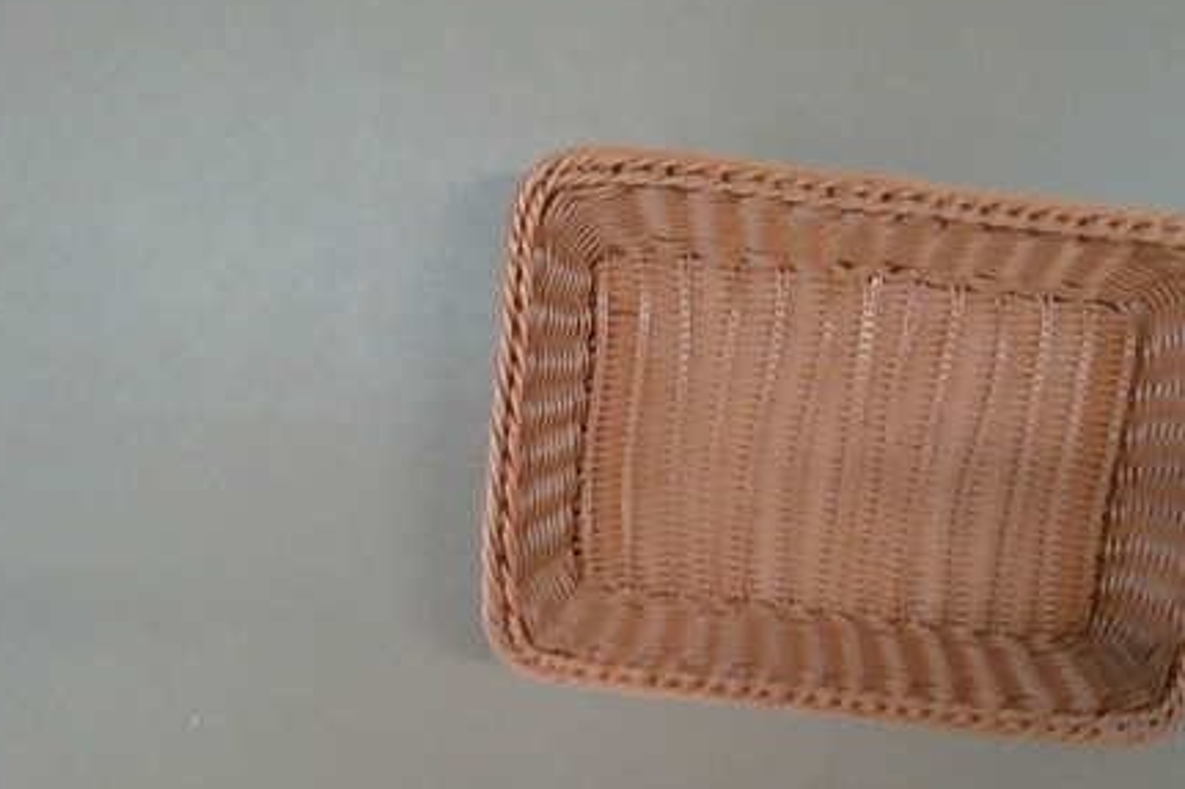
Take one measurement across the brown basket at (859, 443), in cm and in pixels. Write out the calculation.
Actual span ≈ 24.2 cm
Edges: (838, 707), (902, 183)
Span in pixels = √((902 − 838)² + (707 − 183)²) = 528 px
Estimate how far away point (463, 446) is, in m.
0.56
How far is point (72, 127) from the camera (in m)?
0.53
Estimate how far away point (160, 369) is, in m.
0.55
